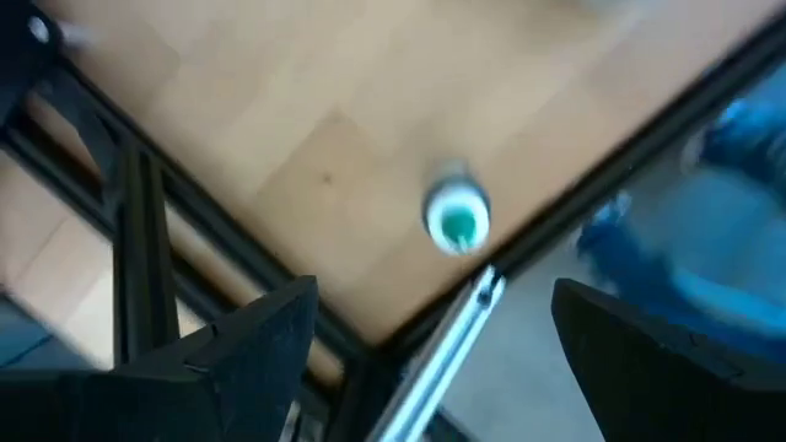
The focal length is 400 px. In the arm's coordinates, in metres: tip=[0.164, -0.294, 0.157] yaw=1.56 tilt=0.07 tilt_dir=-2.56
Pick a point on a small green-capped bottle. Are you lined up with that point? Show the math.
Small green-capped bottle: at (457, 221)
Going straight down, the gripper lands at: (426, 219)
Gap right in the picture ~ 0.014 m
Gap up in the picture ~ 0.000 m
Picture right, in the arm's axes = (cos(yaw), sin(yaw)) = (cos(1.56), sin(1.56)) = (0.011, 1.000)
Picture up, in the arm's axes = (-sin(yaw), cos(yaw)) = (-1.000, 0.011)
Move = gap right * picture right + gap up * picture up = 0.014 * (0.011, 1.000) + 0.000 * (-1.000, 0.011) = (0.000, 0.014) m
Target = tip + move = (0.164, -0.294) + (0.000, 0.014) = (0.164, -0.280) m
Length of the move = sqrt(0.000**2 + 0.014**2) = 0.014 m
Lined up (within 0.02 m)? 0.014 < 0.02, so yes
